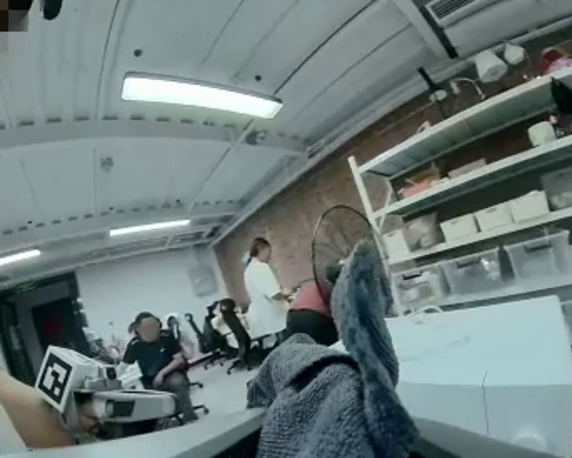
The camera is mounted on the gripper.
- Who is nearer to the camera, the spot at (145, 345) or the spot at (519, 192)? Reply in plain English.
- For the spot at (145, 345) versus the spot at (519, 192), closer to the camera is the spot at (519, 192).
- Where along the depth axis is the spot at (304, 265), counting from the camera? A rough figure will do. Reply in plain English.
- The photo places the spot at (304, 265) at a depth of 3.7 meters.
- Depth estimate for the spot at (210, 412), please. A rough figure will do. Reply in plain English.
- From where the picture was taken, the spot at (210, 412) is about 2.2 meters away.
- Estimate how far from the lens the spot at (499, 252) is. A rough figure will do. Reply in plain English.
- From the viewpoint of this photo, the spot at (499, 252) is 1.3 meters away.
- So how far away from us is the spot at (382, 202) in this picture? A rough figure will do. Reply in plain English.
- Relative to the camera, the spot at (382, 202) sits at a depth of 2.6 meters.
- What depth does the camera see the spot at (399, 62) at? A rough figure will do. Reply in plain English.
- As far as I can tell, the spot at (399, 62) is 2.3 meters from the camera.
